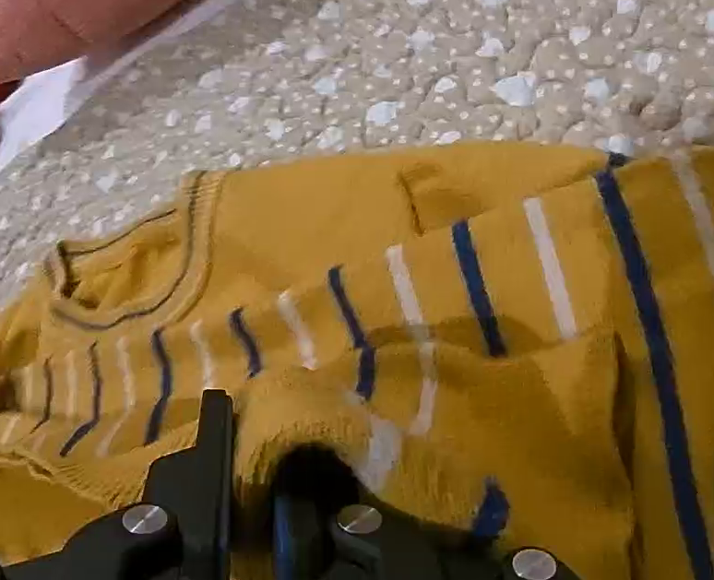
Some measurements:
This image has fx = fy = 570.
pixel (557,202) distance from lens = 13.9 centimetres
pixel (571,483) camera distance = 11.5 centimetres
depth of pixel (67,398) = 23.0 centimetres
which nearer pixel (548,91) or pixel (448,320) = pixel (448,320)
camera depth of pixel (707,160) = 12.1 centimetres
distance from camera to pixel (169,103) = 32.8 centimetres
measured distance pixel (548,91) to pixel (169,103) = 23.8 centimetres
